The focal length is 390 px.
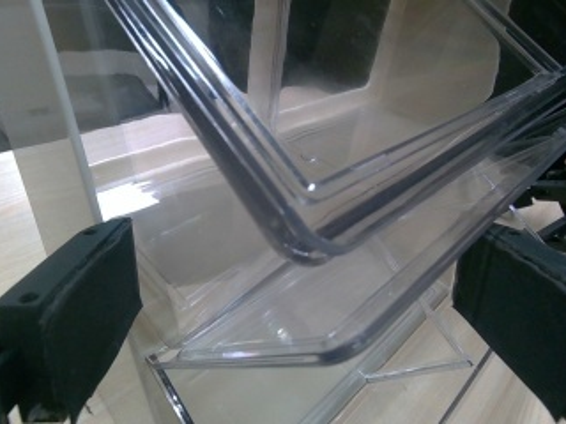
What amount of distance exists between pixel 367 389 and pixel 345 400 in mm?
18

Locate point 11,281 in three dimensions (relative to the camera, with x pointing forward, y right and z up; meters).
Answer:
(0.276, -0.206, -0.053)

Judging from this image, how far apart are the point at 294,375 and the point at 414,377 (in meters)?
0.084

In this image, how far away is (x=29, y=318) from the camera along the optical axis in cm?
5.9

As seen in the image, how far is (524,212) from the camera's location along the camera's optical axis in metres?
0.459

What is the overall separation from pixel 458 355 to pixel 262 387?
0.149 m

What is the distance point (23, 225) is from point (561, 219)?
0.482 m

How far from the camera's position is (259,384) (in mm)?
246

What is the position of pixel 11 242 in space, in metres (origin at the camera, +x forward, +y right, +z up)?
(0.309, -0.230, -0.026)

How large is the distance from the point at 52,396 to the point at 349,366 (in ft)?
0.765

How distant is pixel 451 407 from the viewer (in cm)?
25.5

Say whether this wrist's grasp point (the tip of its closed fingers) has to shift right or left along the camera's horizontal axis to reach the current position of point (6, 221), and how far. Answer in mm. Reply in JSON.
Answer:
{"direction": "left", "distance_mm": 251}

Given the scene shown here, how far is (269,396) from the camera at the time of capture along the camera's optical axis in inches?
9.48

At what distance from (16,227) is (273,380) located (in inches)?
10.23

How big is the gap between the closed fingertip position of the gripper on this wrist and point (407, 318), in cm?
23.1

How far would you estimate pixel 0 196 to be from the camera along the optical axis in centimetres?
35.3

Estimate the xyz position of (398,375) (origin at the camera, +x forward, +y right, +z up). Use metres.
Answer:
(0.265, 0.078, -0.111)

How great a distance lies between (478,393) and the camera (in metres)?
0.267

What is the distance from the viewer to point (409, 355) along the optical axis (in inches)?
11.10

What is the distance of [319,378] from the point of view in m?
0.255
